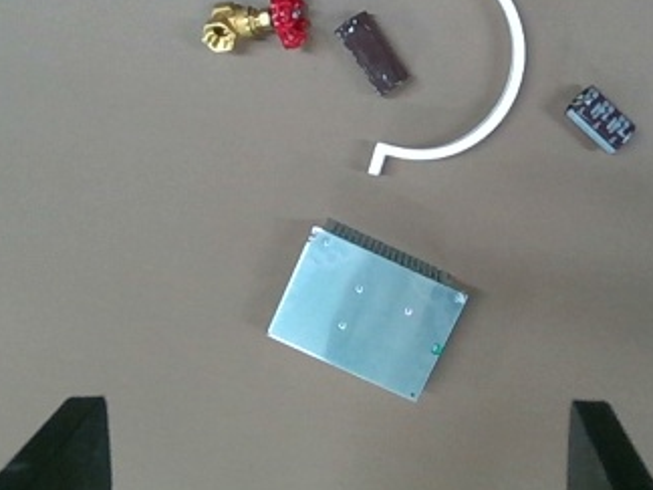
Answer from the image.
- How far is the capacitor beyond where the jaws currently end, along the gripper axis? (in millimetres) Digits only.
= 437
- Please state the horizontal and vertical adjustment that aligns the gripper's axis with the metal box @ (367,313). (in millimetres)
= 6 left, 105 down
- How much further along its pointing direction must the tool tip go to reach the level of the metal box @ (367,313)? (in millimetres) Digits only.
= 435
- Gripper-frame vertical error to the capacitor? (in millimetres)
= 96 up
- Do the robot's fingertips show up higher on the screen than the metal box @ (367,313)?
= no
